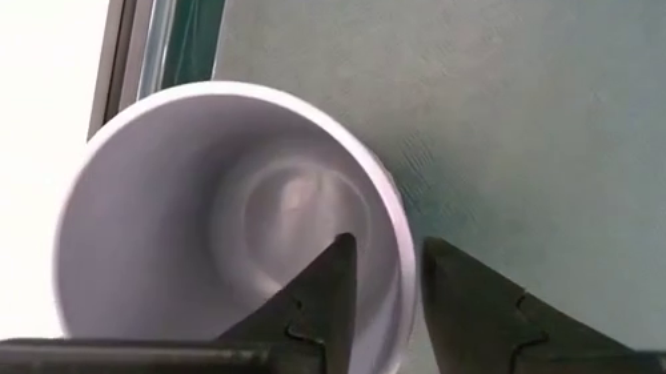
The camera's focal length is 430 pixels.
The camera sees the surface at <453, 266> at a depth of 3.3 in.
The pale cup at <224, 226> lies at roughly 6.8 in from the camera.
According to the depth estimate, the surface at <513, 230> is 6.8 in from the camera.
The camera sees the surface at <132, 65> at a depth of 6.8 in.
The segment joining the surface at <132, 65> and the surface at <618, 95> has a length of 7.6 in.
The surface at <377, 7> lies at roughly 7.0 in from the camera.
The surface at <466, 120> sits 6.9 in from the camera.
